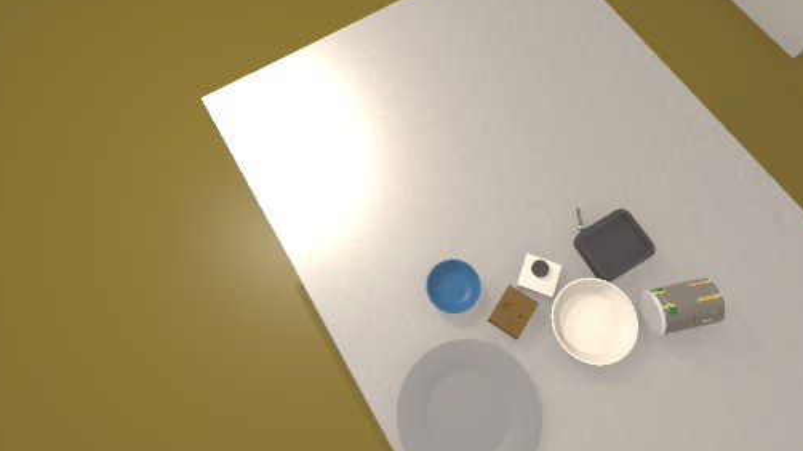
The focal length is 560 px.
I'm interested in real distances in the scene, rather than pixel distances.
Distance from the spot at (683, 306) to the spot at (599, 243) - 0.170 meters
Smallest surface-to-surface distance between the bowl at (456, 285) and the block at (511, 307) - 0.031 meters
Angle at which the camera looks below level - 72°
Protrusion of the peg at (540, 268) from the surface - 0.006 meters
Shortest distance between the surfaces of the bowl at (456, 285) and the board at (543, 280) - 0.064 meters
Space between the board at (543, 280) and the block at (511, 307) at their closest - 0.010 meters
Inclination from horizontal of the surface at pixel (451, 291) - 0°
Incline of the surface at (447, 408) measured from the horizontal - 0°
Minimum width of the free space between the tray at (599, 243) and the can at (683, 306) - 0.042 meters
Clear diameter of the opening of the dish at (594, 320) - 0.136 meters
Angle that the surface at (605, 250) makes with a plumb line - 90°
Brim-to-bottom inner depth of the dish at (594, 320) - 0.027 meters
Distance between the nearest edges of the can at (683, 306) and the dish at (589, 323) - 0.021 meters
